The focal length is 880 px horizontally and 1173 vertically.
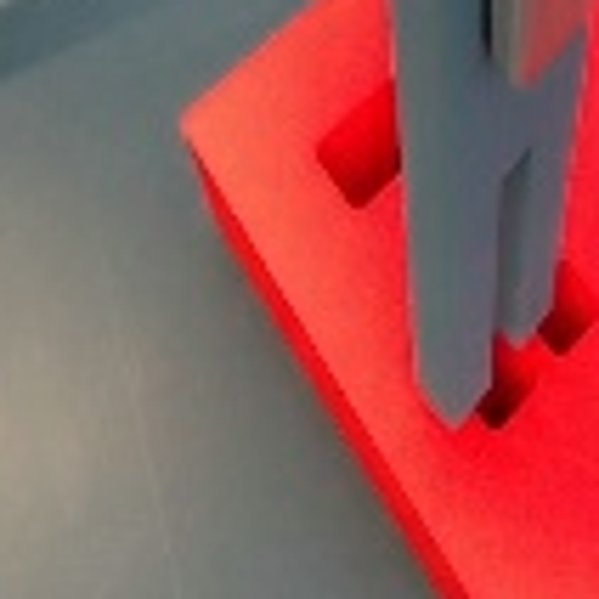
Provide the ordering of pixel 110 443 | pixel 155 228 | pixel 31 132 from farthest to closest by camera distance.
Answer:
pixel 31 132, pixel 155 228, pixel 110 443

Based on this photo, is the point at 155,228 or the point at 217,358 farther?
the point at 155,228

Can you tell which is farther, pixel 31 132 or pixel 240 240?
pixel 31 132

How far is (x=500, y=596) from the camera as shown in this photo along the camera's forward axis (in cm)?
22.5

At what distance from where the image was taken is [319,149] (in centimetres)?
28.3

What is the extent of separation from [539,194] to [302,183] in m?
0.10

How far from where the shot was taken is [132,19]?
0.38 metres

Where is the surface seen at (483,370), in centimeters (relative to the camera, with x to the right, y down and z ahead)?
(4.7, 1.4, 22.3)

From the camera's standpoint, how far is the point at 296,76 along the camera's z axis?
291mm

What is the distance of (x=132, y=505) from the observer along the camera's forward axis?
0.31m

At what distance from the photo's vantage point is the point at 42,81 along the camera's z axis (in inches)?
14.78

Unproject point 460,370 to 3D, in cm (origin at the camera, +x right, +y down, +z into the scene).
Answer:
(4.0, 1.3, 21.6)

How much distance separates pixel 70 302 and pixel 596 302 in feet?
0.62

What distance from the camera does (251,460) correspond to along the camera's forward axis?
30.4cm

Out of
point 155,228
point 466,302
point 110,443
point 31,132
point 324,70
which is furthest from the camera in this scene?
point 31,132

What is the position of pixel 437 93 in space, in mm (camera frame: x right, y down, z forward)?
(23, -26, 147)

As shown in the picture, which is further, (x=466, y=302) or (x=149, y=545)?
(x=149, y=545)

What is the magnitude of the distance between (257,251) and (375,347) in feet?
0.15

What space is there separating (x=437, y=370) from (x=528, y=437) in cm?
3.8

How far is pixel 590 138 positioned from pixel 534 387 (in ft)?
0.21

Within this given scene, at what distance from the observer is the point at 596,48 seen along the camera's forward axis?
0.904ft

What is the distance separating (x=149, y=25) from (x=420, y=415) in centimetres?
19.7

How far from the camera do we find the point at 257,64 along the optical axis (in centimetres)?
29.6
